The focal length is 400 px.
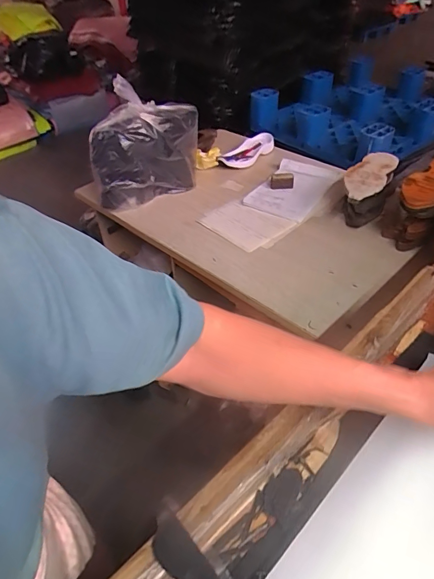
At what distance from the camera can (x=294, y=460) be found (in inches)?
17.35

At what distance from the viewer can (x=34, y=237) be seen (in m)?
0.247

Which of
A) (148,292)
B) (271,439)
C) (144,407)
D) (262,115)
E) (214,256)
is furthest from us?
(262,115)

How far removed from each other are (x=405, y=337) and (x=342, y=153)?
44.81 inches

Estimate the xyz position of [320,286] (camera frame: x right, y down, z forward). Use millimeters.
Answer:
(237, -6, 913)

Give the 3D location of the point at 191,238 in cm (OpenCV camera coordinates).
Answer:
(-6.7, -13.7, 107.8)

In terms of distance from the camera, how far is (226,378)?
387mm

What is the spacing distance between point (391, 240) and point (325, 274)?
23.0 centimetres

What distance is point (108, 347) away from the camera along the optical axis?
0.301 meters

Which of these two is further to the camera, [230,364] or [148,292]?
[230,364]

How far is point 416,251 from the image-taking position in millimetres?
972

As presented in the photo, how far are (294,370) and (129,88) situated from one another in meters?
0.890

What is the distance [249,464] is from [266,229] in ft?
2.460

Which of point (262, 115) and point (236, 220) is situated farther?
point (262, 115)

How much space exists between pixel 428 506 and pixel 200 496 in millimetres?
218

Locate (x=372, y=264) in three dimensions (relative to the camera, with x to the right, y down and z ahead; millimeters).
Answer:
(366, -58, 945)

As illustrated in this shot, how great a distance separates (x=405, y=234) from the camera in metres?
0.967

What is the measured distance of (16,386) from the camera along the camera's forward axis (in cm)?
26.1

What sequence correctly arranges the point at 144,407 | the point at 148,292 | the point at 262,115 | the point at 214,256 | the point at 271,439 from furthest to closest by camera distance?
the point at 262,115 > the point at 144,407 > the point at 214,256 > the point at 271,439 > the point at 148,292

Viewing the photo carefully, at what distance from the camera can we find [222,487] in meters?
0.405

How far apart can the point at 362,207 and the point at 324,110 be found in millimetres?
647

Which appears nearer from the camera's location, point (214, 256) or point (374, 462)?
point (374, 462)

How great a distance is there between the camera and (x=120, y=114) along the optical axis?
104.8 centimetres
